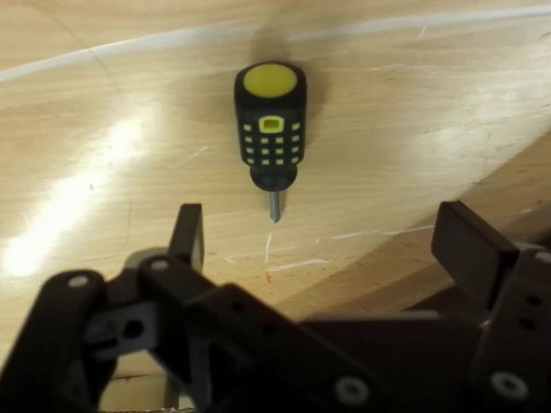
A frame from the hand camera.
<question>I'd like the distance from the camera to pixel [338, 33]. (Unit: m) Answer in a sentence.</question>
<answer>The depth of pixel [338, 33] is 0.180 m.</answer>
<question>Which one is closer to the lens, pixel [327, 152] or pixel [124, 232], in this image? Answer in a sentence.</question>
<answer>Comparing pixel [327, 152] and pixel [124, 232], the smaller distance from the camera belongs to pixel [327, 152].</answer>
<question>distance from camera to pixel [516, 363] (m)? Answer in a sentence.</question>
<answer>From the viewpoint of this photo, pixel [516, 363] is 0.075 m away.</answer>
